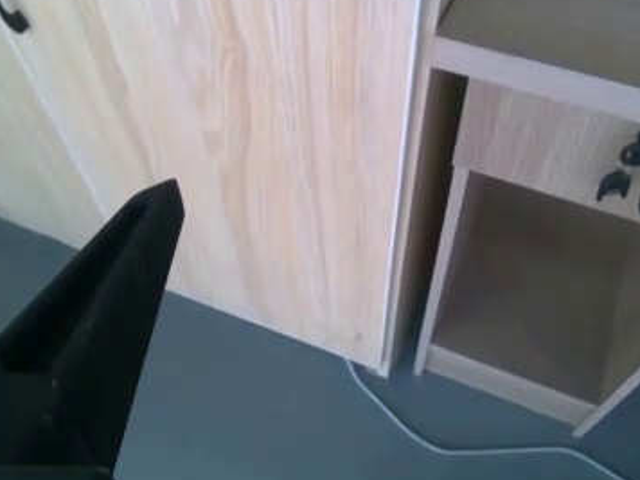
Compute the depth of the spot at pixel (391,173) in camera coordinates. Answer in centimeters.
approx. 53.8 centimeters
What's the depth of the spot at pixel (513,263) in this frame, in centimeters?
approx. 93.7 centimeters
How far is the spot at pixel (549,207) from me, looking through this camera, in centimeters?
approx. 99.6 centimeters
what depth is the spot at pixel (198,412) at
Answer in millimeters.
approx. 959 millimeters
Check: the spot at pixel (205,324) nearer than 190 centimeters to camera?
yes
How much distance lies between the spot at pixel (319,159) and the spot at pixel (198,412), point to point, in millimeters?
approx. 565 millimeters
